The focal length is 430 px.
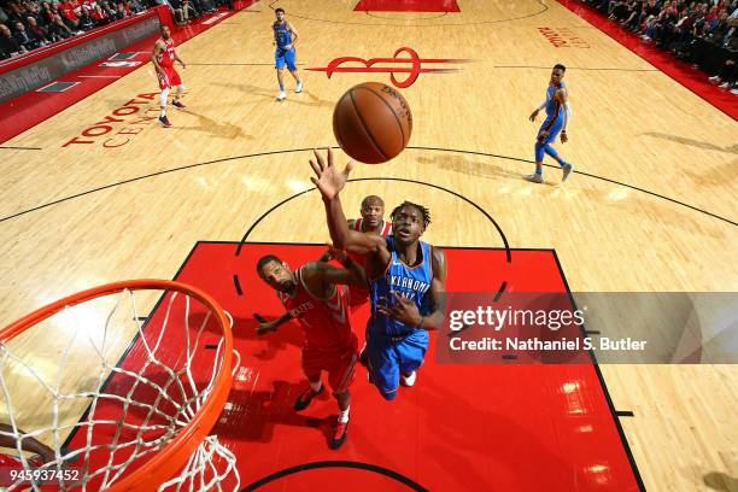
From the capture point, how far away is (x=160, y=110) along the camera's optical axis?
8.24 meters

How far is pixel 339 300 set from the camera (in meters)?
2.73

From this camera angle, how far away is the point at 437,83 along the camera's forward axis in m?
9.58

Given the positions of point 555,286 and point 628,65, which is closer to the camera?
point 555,286

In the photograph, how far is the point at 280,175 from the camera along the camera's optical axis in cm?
632

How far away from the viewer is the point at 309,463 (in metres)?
2.95

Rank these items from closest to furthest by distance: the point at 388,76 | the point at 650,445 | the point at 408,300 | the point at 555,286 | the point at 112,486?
the point at 112,486 < the point at 408,300 < the point at 650,445 < the point at 555,286 < the point at 388,76

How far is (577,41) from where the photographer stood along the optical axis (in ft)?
41.2

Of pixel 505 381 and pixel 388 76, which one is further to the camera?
pixel 388 76

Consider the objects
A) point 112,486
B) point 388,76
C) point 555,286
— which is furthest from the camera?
point 388,76

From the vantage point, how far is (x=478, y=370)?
3568mm

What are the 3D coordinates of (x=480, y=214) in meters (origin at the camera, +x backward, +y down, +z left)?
(-5.39, -0.40, -1.41)

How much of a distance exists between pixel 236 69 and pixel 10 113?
4.74 m

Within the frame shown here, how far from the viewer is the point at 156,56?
7.48 m

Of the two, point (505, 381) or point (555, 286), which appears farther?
point (555, 286)

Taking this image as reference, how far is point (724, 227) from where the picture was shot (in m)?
5.16

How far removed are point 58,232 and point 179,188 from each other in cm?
153

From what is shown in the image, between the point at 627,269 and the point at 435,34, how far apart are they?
11097mm

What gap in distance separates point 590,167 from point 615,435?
4454 mm

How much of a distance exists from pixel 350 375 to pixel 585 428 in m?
1.80

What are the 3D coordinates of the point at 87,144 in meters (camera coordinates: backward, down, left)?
(-7.29, -1.74, 4.82)

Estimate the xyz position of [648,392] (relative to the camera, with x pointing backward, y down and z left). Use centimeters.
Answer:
(-343, 118, -225)

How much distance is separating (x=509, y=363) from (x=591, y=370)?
2.21 feet
